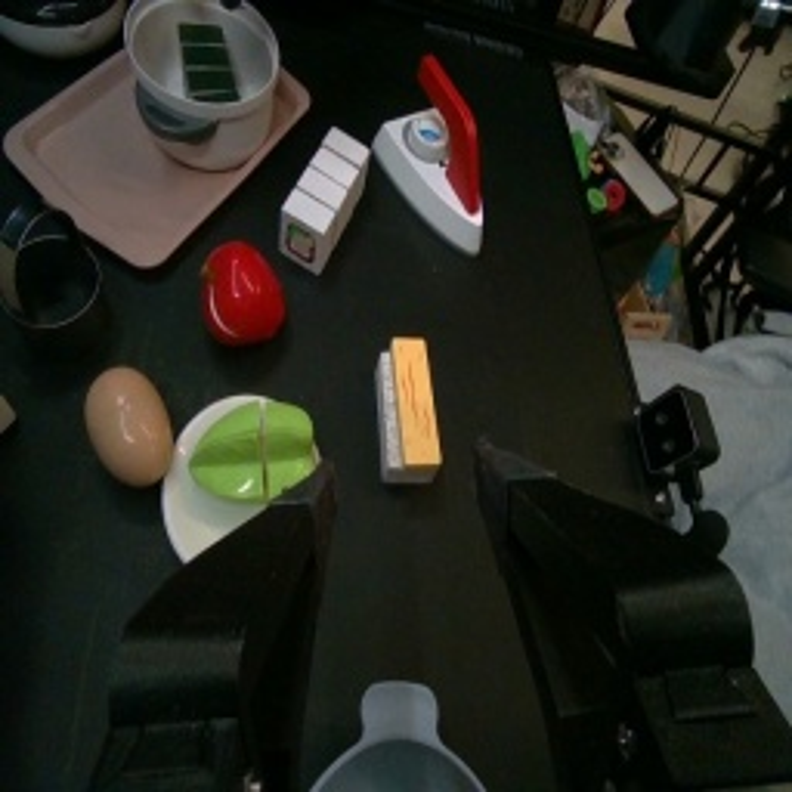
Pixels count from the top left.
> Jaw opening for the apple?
5.6 centimeters, roughly.
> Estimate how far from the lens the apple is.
It's roughly 33.7 centimeters from the lens.
